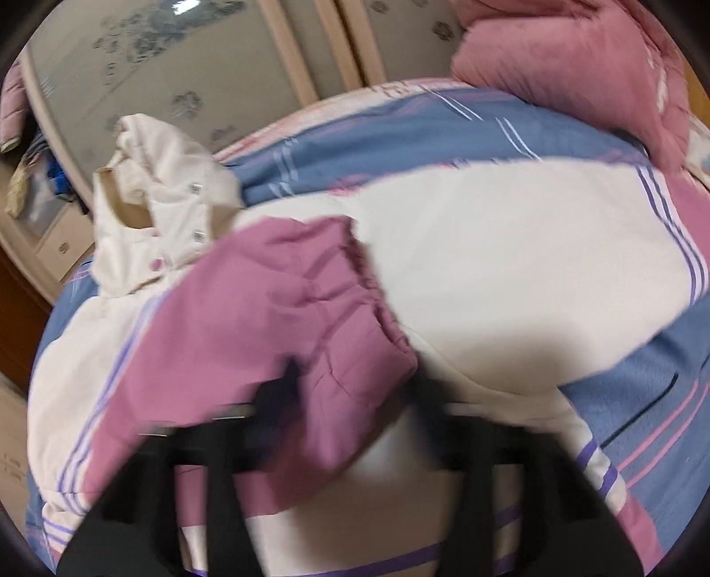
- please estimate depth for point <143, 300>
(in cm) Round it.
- 22 cm
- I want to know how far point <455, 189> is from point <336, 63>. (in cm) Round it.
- 75 cm
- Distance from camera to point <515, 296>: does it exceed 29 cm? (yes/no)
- no
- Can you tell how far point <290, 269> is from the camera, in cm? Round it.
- 12 cm
